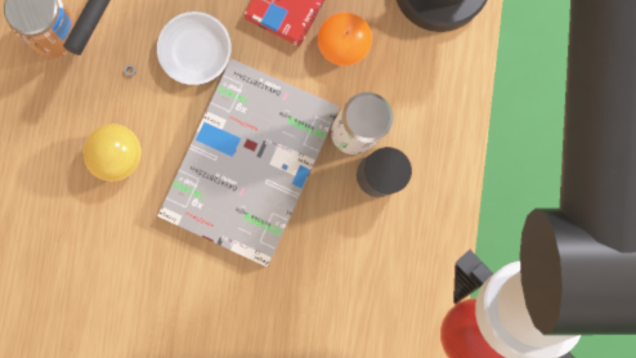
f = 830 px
Looking at this photo, what's the depth of the book seen at (249, 162)? Roughly is fine. Don't use digits.
=> Ninety-seven centimetres.
Looking at this photo, what's the depth of the can seen at (362, 122)? Roughly is fine. Don't use digits.
=> Eighty-seven centimetres.
Looking at this photo, what's the depth of the jar seen at (39, 18)? Roughly is fine. Don't use digits.
=> Eighty-seven centimetres.
Looking at this photo, what's the depth of the ball seen at (112, 152)? Roughly is fine. Don't use digits.
=> Ninety-two centimetres.
Looking at this photo, what's the depth of the spot at pixel (407, 7)? Roughly is fine. Don't use digits.
=> Ninety-nine centimetres.
